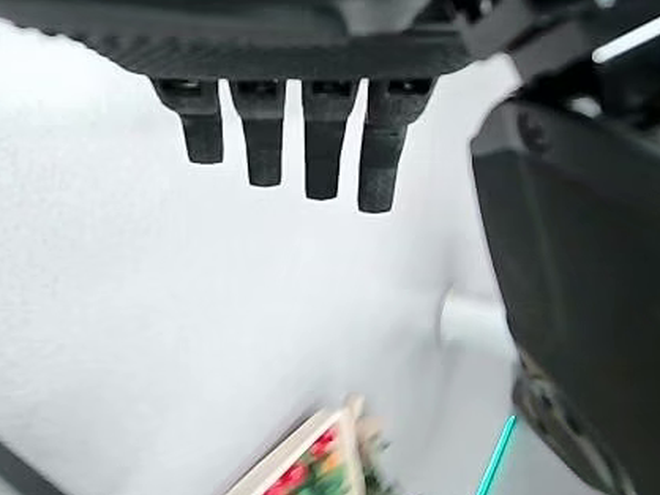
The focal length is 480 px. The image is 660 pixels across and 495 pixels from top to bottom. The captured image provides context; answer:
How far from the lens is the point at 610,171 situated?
0.216 feet

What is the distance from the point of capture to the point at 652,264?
2.66 inches

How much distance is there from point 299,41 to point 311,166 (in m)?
0.084

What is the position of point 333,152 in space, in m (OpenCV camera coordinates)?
(0.001, -0.028, 0.140)

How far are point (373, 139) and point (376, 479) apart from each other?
49.13 inches

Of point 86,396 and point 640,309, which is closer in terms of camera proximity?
point 640,309

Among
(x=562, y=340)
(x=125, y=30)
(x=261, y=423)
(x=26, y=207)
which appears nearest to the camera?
(x=125, y=30)

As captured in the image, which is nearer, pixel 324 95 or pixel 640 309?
pixel 640 309

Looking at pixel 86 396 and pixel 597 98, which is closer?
pixel 597 98

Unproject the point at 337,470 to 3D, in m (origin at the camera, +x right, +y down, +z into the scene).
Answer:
(0.014, 0.499, 1.102)

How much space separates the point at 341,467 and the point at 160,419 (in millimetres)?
473

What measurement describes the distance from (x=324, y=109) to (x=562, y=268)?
0.208ft

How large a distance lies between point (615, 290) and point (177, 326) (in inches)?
32.83

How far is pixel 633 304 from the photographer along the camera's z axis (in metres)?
0.073

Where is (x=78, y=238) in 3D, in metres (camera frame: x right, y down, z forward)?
(-0.360, -0.014, 0.655)

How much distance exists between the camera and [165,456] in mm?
843

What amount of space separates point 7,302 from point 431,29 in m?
0.680

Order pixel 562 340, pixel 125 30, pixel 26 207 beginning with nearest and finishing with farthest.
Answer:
pixel 125 30 → pixel 562 340 → pixel 26 207

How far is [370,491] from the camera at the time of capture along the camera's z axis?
120.0cm

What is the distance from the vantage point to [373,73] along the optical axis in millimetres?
85

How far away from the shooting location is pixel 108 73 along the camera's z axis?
65.9cm

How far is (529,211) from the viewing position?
0.261 ft

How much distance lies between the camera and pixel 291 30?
0.060m
